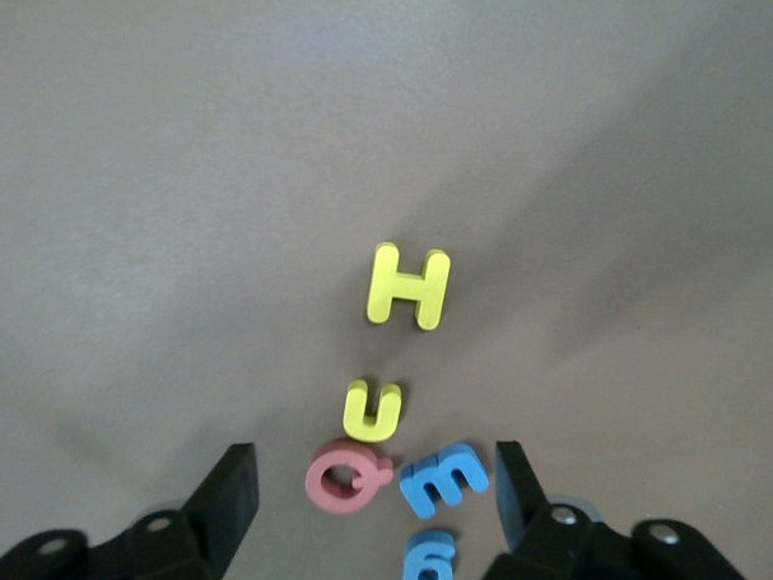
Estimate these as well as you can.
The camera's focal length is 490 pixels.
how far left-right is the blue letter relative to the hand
right 2.2cm
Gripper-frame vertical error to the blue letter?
down 8.1cm
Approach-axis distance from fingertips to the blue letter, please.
about 6.0cm
